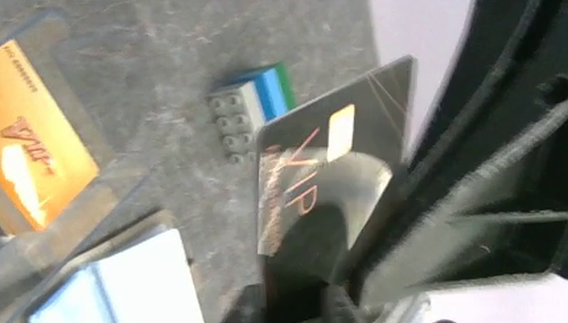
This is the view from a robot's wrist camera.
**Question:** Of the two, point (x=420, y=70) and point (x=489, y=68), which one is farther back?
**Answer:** point (x=420, y=70)

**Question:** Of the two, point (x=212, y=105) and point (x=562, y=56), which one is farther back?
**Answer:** point (x=212, y=105)

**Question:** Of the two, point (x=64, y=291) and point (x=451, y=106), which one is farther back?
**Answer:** point (x=64, y=291)

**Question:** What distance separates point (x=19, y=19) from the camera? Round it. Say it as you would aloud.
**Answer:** thirteen inches

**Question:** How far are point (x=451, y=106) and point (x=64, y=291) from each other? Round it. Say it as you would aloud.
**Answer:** nine inches

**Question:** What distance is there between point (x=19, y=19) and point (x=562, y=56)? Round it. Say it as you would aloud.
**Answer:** eleven inches

